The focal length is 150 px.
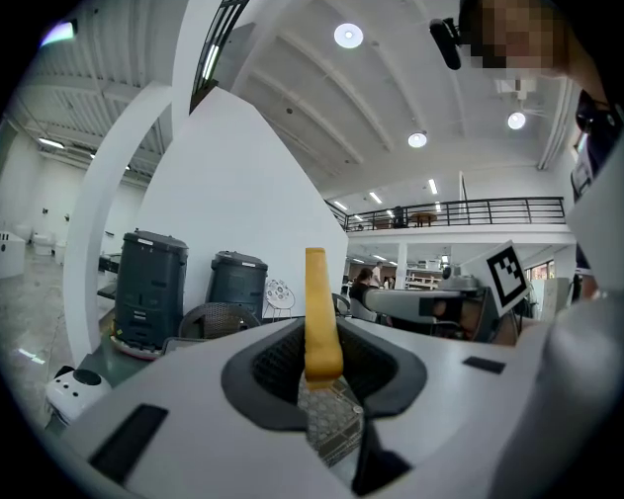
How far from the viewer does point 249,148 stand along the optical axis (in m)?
2.088

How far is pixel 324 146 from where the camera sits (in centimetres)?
583.9

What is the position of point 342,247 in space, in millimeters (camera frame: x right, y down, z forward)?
(783, -50, 3752)

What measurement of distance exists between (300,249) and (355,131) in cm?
554.4

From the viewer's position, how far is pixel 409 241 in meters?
4.212

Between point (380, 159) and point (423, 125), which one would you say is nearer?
point (423, 125)

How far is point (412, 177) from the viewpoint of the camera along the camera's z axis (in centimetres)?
492.4

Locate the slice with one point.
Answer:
[316, 312]

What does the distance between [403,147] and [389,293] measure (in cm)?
743.8

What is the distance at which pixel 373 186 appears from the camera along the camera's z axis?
610.2 cm

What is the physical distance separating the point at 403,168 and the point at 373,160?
1.460 meters

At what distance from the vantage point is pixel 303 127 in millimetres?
5073

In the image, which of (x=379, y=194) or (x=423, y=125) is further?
(x=379, y=194)

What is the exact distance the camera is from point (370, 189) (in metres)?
6.201

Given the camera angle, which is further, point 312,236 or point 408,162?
point 408,162

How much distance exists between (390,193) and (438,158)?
2.790 meters

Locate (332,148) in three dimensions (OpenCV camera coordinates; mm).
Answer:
(910, -4524, 5867)

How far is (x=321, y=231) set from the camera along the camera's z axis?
3.208 metres
